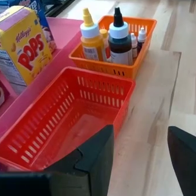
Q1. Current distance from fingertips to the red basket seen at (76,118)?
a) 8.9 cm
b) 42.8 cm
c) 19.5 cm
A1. c) 19.5 cm

